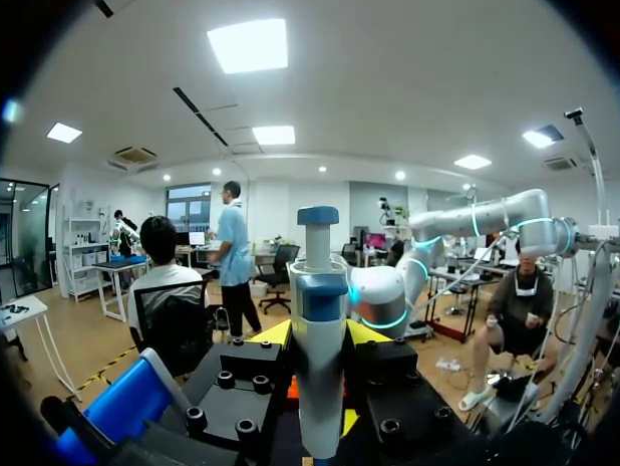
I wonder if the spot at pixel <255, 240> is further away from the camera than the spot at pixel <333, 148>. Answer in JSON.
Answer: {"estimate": true}
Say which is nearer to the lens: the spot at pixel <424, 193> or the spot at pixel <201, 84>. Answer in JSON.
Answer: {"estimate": "spot at pixel <201, 84>"}
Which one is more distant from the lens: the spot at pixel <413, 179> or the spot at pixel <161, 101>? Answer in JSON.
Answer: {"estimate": "spot at pixel <413, 179>"}
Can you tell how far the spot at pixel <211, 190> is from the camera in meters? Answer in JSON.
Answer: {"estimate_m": 5.30}
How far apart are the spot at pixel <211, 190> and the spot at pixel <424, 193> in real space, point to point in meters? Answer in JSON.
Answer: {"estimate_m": 6.09}
